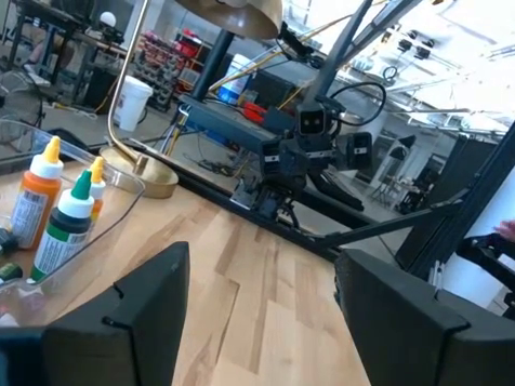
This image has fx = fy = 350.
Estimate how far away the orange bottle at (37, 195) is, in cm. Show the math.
Real span ≈ 11.9 cm
Endpoints: (23, 247), (55, 136)
Span in the image = √((55 − 23)² + (247 − 136)²) = 116 px
Distance = focal length × real span ÷ span in the image = 350 × 11.9 ÷ 116 = 35.9 cm
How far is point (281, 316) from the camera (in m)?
0.471
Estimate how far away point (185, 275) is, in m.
0.095
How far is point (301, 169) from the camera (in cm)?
56.1
